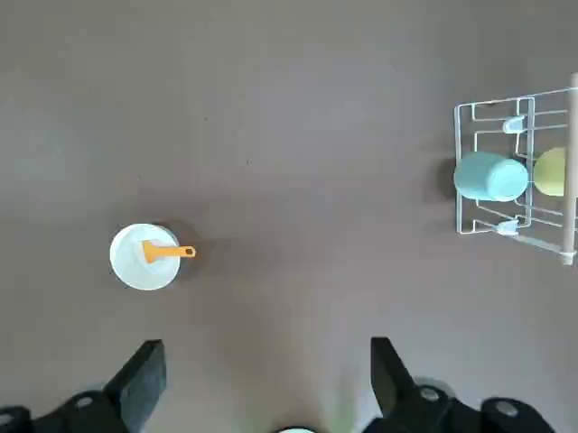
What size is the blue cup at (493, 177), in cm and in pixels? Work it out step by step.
Physical size ≈ 11.1 cm
Endpoints: (455, 173), (527, 181)
Apparent size = √((527 - 455)² + (181 - 173)²) = 72 px
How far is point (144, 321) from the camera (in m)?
0.67
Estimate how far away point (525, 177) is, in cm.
47.3
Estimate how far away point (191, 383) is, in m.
0.70
